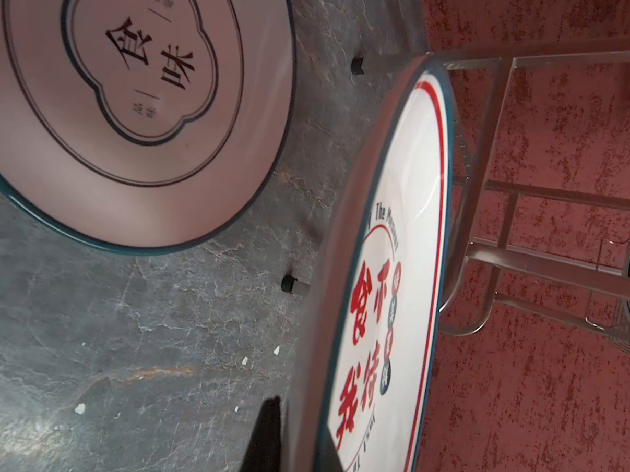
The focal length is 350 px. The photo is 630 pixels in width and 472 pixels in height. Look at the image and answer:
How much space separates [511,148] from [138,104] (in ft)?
2.293

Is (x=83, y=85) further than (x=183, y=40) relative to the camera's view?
No

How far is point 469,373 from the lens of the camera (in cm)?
90.7

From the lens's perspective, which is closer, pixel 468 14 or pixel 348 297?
pixel 348 297

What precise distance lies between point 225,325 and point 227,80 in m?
0.181

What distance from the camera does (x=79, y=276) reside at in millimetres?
186

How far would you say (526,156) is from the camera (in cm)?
69.2

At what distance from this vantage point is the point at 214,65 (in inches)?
8.26

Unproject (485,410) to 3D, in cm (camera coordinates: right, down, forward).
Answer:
(38.6, 37.3, 86.4)

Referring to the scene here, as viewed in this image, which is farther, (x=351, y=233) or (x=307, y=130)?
(x=307, y=130)

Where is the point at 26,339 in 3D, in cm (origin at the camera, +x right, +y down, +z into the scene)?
(-14.7, 4.9, 17.1)

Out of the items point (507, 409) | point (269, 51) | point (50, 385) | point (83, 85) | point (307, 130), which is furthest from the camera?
point (507, 409)

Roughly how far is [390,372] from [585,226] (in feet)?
2.622

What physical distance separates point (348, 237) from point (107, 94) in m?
0.154

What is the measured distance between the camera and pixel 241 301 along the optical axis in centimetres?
30.4

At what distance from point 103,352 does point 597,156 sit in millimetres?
756

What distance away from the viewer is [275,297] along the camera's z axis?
34.6 centimetres

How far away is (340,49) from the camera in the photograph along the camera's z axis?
1.142ft

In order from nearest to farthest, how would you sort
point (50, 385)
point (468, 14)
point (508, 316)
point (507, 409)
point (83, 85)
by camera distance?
1. point (83, 85)
2. point (50, 385)
3. point (468, 14)
4. point (507, 409)
5. point (508, 316)

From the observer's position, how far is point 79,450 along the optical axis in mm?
209

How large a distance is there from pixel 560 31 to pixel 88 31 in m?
0.568

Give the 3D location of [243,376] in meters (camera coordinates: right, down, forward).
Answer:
(-0.068, 0.121, 0.329)

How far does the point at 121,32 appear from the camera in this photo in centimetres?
16.2
